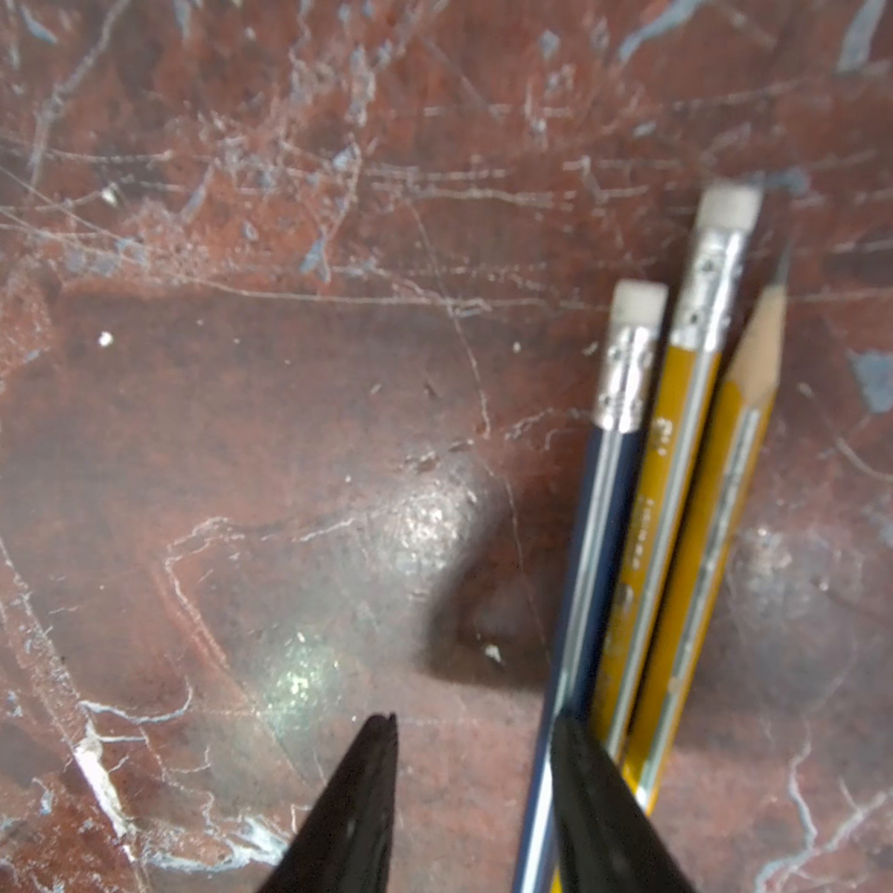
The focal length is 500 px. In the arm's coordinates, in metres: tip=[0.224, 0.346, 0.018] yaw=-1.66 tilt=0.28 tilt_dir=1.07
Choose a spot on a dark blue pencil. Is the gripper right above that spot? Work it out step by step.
Dark blue pencil: at (594, 525)
Going straight down, the gripper lands at: (490, 687)
Error right in the picture ≈ 0.018 m
Error up in the picture ≈ 0.041 m
Picture right, in the arm's axes = (cos(yaw), sin(yaw)) = (cos(-1.66), sin(-1.66)) = (-0.089, -0.996)
Picture up, in the arm's axes = (-sin(yaw), cos(yaw)) = (0.996, -0.089)
Move = error right * picture right + error up * picture up = 0.018 * (-0.089, -0.996) + 0.041 * (0.996, -0.089) = (0.039, -0.022) m
Goal = tip + move = (0.224, 0.346) + (0.039, -0.022) = (0.263, 0.324) m
Distance to move = sqrt(0.039^2 + (-0.022)^2) = 0.045 m
Lined up (within 0.02 m)? 0.045 >= 0.02, so no
